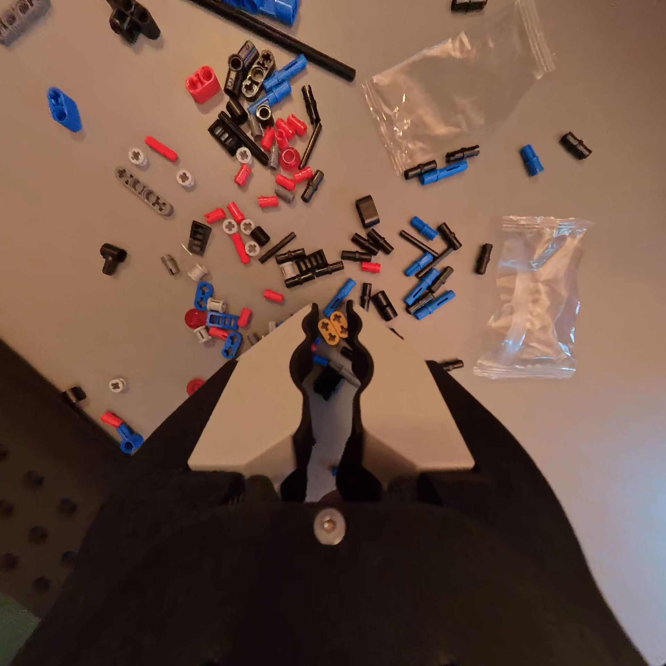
1. How far off is pixel x=612, y=382 from pixel x=36, y=547, in mm?
Around 333 millimeters.
2. Which of pixel x=619, y=613 and pixel x=36, y=547 is the camera farther from?
Pixel x=619, y=613.
3. Estimate the distance between the camera and pixel x=43, y=18. Report lengths in mm.
Around 134 millimeters.
4. What's the distance to pixel x=586, y=37 from the camera position, in mm?
Around 142 millimeters.
5. Camera-to-pixel x=223, y=129 range, in mm?
Around 141 millimeters.
